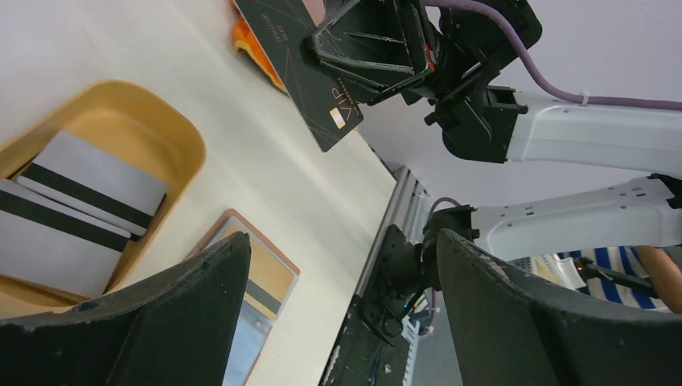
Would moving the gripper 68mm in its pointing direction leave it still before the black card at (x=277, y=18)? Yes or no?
Yes.
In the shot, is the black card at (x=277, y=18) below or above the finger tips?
Above.
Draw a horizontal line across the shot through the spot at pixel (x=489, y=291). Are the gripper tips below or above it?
Above.
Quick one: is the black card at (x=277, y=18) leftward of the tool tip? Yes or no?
Yes.
